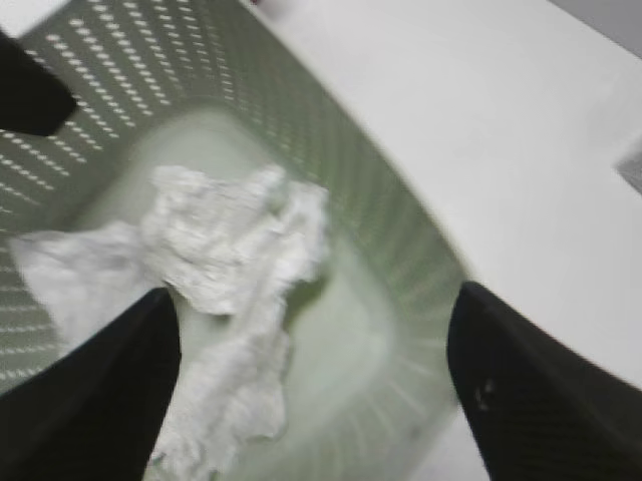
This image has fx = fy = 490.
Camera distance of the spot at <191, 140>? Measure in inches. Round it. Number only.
13

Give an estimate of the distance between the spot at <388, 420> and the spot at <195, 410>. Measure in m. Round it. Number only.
0.11

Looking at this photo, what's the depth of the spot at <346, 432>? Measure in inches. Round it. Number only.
11

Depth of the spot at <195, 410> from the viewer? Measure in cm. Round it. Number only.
28

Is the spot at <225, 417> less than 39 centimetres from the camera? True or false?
true

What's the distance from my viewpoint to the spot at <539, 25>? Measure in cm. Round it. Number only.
37

